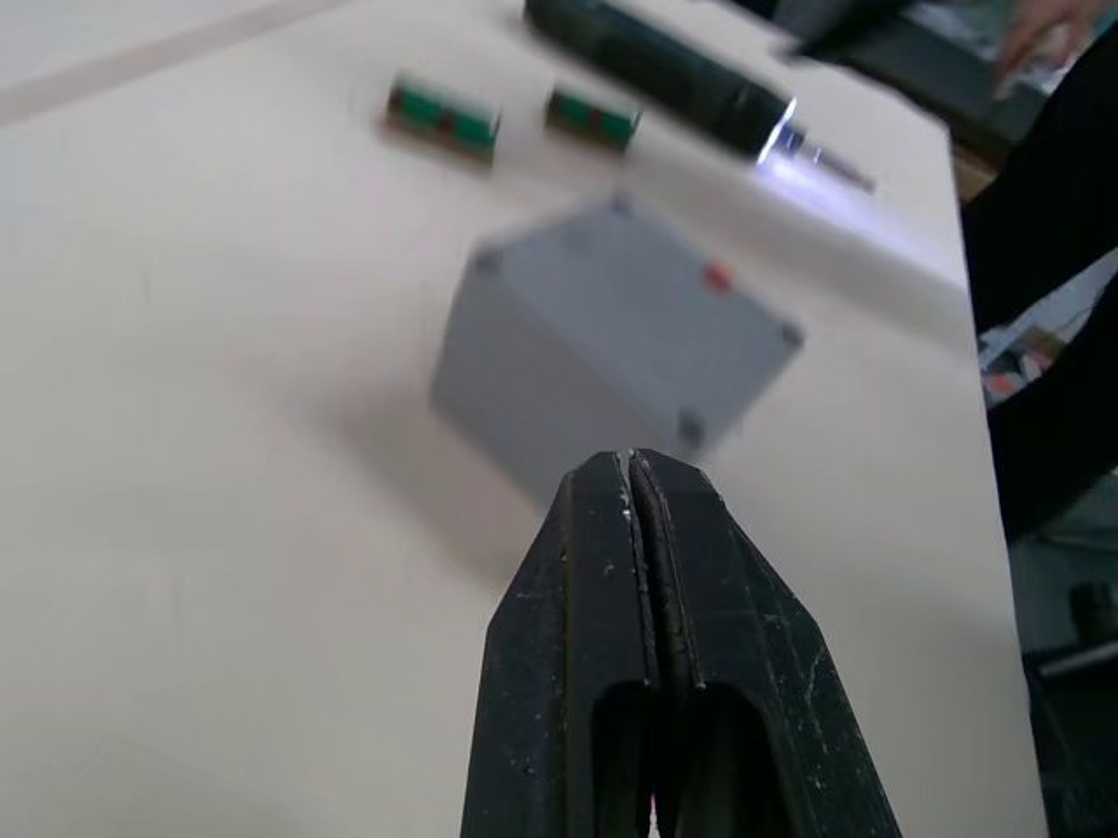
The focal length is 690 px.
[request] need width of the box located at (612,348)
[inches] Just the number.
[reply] 3.1
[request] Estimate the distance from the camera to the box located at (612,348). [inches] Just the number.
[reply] 7.0
